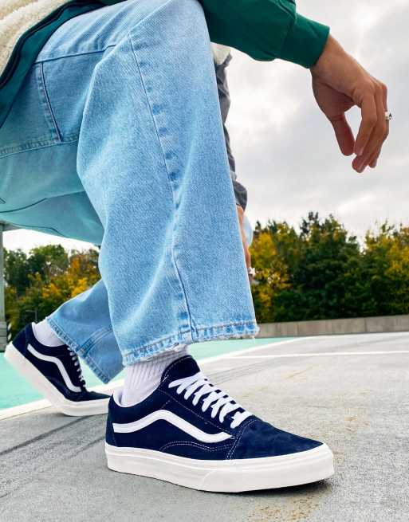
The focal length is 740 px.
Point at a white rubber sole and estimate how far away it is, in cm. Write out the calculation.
Location: (225, 469)
Edge pixels: (108, 466), (333, 471)
Apparent size = sqrt((333 - 108)**2 + (471 - 466)**2) = 225 px
Physical size ~ 26.3 cm
Depth = focal length * physical size / apparent size = 740 * 26.3 / 225 = 86.5 cm
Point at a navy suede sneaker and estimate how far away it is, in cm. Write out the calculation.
Location: (207, 440)
Edge pixels: (108, 416), (332, 469)
Apparent size = sqrt((332 - 108)**2 + (469 - 416)**2) = 230 px
Physical size ~ 28.7 cm
Depth = focal length * physical size / apparent size = 740 * 28.7 / 230 = 92.3 cm
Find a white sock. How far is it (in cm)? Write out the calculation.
Location: (147, 376)
Edge pixels: (120, 400), (186, 345)
Apparent size = sqrt((186 - 120)**2 + (400 - 345)**2) = 86 px
Physical size ~ 11.5 cm
Depth = focal length * physical size / apparent size = 740 * 11.5 / 86 = 99.0 cm
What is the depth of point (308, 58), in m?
1.065
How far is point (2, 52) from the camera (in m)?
0.997
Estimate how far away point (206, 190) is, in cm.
92.3
